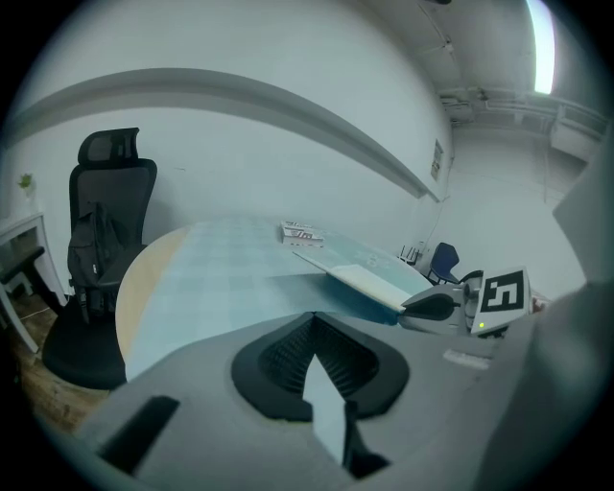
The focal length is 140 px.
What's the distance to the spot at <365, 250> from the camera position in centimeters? 70.3 centimetres.
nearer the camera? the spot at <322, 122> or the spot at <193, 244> The spot at <193, 244>.
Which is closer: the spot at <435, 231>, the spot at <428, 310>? The spot at <428, 310>.
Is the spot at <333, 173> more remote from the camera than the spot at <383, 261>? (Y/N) Y.
